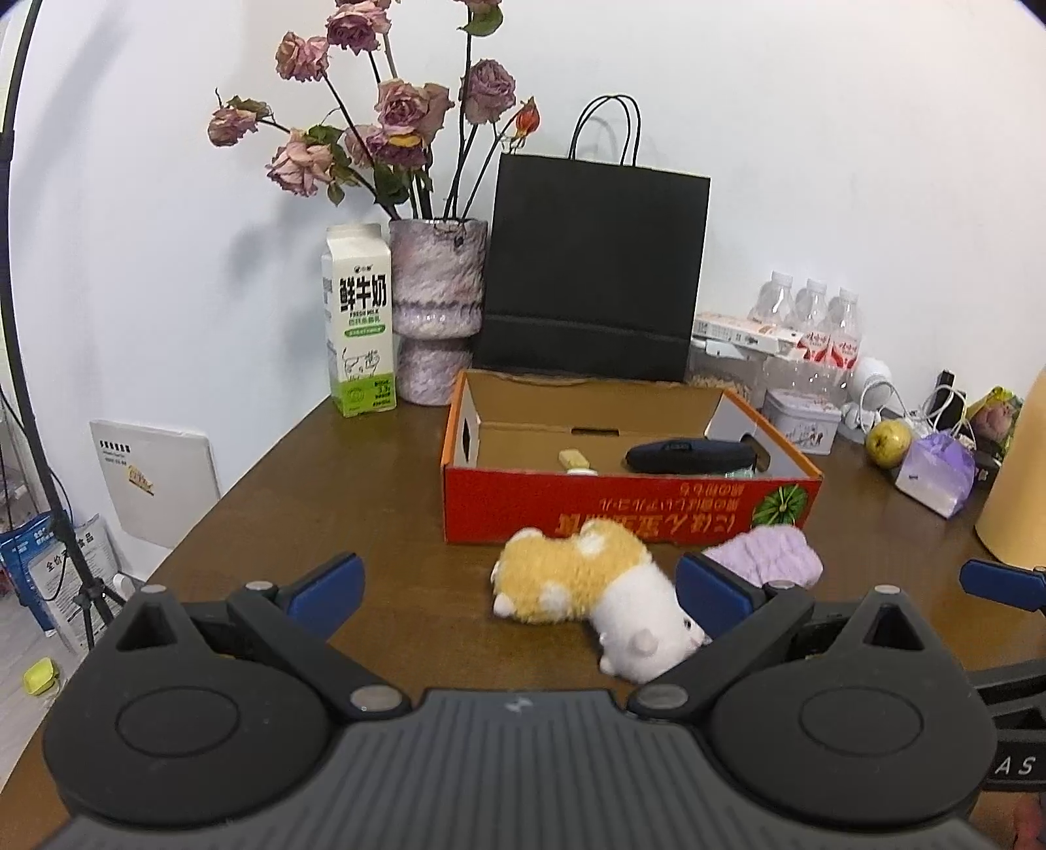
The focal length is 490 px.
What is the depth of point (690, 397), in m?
0.573
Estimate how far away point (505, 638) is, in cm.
29.5
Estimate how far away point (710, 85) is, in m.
0.519
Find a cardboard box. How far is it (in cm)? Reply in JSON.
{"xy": [510, 429], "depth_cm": 57.7}
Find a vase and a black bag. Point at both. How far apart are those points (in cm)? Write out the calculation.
Vase: at (437, 257), depth ≈ 53.9 cm
Black bag: at (593, 257), depth ≈ 54.1 cm
Difference across the image ≈ 18.3 cm
Depth difference = 54.1 - 53.9 = 0.2 cm
Total distance = √(difference across the image² + depth difference²) = √(18.3² + 0.2²) = 18.3 cm
